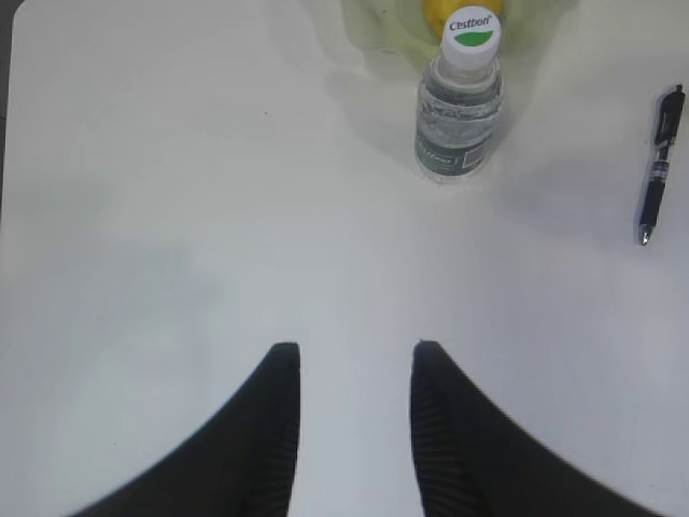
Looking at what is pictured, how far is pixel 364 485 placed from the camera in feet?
1.33

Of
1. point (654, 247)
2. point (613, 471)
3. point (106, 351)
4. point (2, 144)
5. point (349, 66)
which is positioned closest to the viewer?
point (613, 471)

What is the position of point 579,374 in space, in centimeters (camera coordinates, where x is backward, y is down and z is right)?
(-40.7, 10.1, 17.9)

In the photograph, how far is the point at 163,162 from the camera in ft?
1.64

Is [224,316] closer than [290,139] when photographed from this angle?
Yes

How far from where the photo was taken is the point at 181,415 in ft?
1.44

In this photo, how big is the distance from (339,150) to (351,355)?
0.18 metres

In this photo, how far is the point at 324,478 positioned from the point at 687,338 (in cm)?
29.5

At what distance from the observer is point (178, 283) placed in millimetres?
467

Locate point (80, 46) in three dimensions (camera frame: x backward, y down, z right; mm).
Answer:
(-549, -200, -271)

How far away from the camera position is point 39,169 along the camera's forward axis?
1.694 ft

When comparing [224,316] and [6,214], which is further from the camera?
[6,214]

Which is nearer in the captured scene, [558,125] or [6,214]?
[558,125]

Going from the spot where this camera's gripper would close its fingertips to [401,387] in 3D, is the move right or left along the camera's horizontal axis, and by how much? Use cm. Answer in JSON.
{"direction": "right", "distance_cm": 4.3}

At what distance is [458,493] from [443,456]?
0.034 feet

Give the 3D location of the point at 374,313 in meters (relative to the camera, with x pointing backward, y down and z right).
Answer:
(-0.438, 0.060, 0.025)

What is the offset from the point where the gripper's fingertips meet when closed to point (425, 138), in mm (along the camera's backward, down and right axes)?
(-273, -109, 58)

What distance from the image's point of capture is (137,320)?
463 mm

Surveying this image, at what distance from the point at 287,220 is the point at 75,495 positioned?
11.13 inches

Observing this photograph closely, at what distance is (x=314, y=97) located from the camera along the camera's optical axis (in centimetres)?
49.9

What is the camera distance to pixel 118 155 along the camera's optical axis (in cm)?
50.9

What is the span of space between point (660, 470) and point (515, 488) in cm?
40.0

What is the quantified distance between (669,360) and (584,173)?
0.16 metres

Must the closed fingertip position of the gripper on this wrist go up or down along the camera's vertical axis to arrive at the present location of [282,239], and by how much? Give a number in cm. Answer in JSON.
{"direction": "up", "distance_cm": 3.4}

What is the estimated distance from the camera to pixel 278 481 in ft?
0.30

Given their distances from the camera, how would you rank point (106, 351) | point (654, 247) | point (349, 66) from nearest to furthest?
1. point (654, 247)
2. point (106, 351)
3. point (349, 66)

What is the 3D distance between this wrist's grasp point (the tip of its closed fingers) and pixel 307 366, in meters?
0.32
